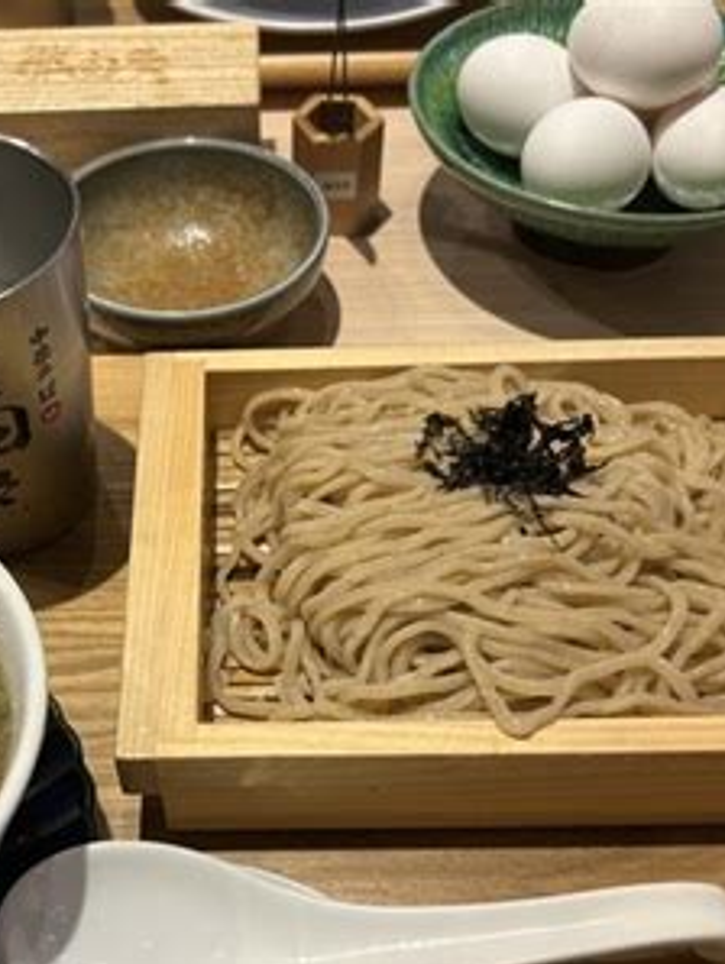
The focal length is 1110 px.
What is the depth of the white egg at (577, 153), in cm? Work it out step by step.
Edge pixels: (520, 153), (651, 153)
Actual size ≈ 5.2 cm
Apparent size = 651 - 520 = 131 px
Depth = focal length * actual size / apparent size = 1110 * 5.2 / 131 = 44.1 cm
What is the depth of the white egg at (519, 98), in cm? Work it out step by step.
Edge pixels: (556, 40), (468, 131)
Actual size ≈ 5.3 cm
Apparent size = sqrt((556 - 468)^2 + (131 - 40)^2) = 127 px
Depth = focal length * actual size / apparent size = 1110 * 5.3 / 127 = 46.3 cm
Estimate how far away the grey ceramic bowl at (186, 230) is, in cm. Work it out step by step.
Edge pixels: (80, 240), (329, 240)
Actual size ≈ 9.7 cm
Apparent size = 329 - 80 = 249 px
Depth = focal length * actual size / apparent size = 1110 * 9.7 / 249 = 43.2 cm
